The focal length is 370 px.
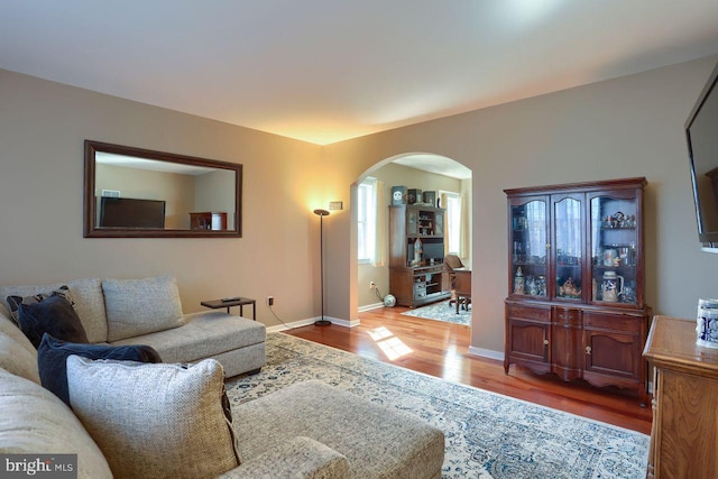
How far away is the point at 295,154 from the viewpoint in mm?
5211

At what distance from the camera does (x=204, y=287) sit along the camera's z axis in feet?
14.0

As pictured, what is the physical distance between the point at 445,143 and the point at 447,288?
13.7 ft

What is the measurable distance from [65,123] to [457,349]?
4.50 m

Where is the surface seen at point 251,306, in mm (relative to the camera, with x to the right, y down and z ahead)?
(-1384, 870, 4734)

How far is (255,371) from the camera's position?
137 inches

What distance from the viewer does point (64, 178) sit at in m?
3.32

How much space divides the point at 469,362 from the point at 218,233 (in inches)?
124

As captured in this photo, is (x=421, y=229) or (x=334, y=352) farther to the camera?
(x=421, y=229)

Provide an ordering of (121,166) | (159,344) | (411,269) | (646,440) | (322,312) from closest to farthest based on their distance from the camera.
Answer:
1. (646,440)
2. (159,344)
3. (121,166)
4. (322,312)
5. (411,269)

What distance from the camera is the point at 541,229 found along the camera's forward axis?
3.36 m

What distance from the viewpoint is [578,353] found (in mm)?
3080

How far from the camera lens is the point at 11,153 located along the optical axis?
10.1ft

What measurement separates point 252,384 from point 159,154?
256 cm

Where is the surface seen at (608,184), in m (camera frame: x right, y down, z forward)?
(2.02, -0.44, 2.96)

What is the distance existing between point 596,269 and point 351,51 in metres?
2.66

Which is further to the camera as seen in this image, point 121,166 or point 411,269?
point 411,269

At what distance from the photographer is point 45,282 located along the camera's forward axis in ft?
10.6

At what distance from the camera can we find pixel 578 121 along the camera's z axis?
11.0 ft

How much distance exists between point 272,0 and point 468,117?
255cm

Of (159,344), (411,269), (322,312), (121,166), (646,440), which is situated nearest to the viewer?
(646,440)

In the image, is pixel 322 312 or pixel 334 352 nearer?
pixel 334 352

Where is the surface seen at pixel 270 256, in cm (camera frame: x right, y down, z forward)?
(-118, 23, 492)
